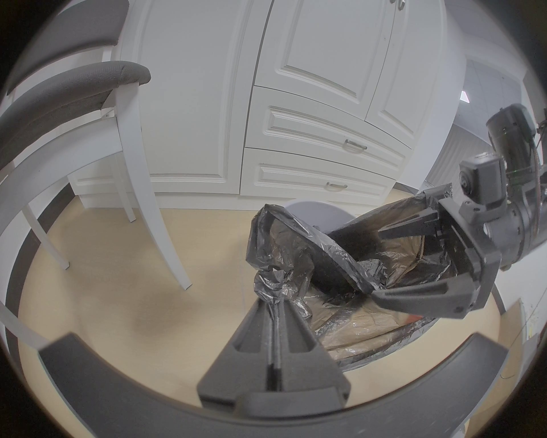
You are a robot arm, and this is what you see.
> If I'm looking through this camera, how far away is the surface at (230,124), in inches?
14.6 inches
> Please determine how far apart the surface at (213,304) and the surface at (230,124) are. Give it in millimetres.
488 millimetres
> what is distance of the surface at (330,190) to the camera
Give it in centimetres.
61.4 centimetres
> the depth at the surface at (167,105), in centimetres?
28.7 centimetres
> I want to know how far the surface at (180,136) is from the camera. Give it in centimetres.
35.8 centimetres
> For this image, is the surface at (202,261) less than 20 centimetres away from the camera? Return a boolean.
false
